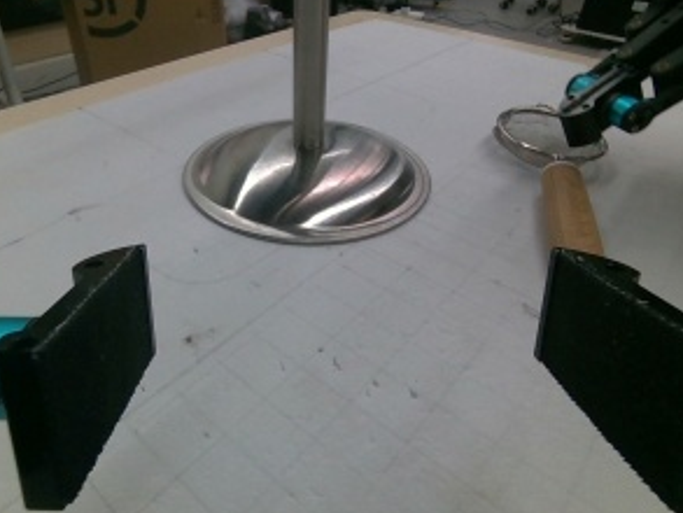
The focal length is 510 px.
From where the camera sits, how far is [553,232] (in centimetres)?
27.3

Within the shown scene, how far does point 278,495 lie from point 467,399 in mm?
78

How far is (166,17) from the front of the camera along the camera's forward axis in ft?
4.74

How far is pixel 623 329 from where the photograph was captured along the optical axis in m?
0.08

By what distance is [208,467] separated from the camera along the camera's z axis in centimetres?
15.8

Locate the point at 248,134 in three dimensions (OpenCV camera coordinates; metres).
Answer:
(-0.063, -0.083, 0.337)

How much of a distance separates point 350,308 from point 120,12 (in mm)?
1490

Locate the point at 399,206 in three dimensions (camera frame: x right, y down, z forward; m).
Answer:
(0.032, -0.028, 0.288)

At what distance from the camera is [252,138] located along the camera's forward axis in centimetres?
33.0

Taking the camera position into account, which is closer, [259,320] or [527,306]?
[259,320]

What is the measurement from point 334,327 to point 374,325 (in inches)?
0.67

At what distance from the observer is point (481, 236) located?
0.28m

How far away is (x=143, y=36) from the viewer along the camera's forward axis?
56.51 inches

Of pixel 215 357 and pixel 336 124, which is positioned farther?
pixel 336 124

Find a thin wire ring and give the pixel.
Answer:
(527,150)

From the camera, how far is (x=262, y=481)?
0.16 m

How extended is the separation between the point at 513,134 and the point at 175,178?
0.24 m

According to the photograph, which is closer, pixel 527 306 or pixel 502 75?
pixel 527 306
